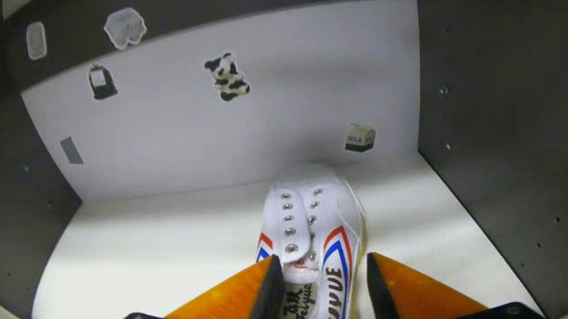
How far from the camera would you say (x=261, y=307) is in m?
0.107

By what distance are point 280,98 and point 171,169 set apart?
18.4 centimetres

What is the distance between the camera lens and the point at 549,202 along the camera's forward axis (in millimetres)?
120

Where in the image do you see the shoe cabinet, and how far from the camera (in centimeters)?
(549,67), 9.6 centimeters

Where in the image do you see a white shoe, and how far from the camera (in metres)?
[315,274], 0.183 metres

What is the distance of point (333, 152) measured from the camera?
36.1cm

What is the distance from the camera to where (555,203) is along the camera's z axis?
4.47 inches

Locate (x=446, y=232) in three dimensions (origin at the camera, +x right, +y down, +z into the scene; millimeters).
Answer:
(155, 86, 238)

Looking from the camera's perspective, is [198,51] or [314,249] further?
[198,51]

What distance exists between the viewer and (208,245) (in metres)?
0.291

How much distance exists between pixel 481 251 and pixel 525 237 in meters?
0.062

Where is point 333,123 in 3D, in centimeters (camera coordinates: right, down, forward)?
(5.9, -4.9, 33.4)

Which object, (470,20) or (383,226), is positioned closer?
(470,20)

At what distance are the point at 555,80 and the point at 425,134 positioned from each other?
0.738ft

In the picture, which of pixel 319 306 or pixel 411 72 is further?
pixel 411 72

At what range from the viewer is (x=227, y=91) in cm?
30.3

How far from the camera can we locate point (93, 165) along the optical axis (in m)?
0.357

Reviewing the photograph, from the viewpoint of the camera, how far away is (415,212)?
27.0 centimetres

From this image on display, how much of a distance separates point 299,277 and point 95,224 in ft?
1.088
